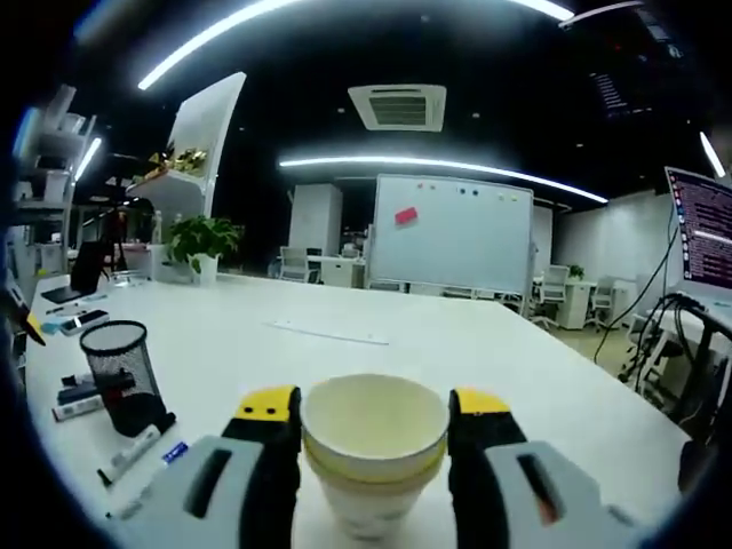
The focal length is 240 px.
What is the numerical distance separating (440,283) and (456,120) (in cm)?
240.7

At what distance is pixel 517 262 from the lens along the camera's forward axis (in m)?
1.141

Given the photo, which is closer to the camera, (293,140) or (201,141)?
(201,141)

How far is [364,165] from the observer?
15.785 feet

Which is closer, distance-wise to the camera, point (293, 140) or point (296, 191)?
point (293, 140)

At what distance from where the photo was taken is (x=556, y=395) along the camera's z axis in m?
0.246

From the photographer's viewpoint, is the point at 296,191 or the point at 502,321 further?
the point at 296,191

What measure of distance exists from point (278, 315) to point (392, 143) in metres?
3.528

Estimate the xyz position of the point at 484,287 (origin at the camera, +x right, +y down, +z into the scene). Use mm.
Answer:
(570, 68, 1190)

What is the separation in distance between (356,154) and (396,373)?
4172 mm

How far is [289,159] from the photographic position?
4003 millimetres

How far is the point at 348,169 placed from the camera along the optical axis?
5.098m

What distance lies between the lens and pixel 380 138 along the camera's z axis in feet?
10.568

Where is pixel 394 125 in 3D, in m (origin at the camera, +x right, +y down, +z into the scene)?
(0.208, -1.804, 2.505)

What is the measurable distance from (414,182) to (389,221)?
0.258 m

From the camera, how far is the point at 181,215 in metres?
1.034

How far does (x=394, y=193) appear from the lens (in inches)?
49.52
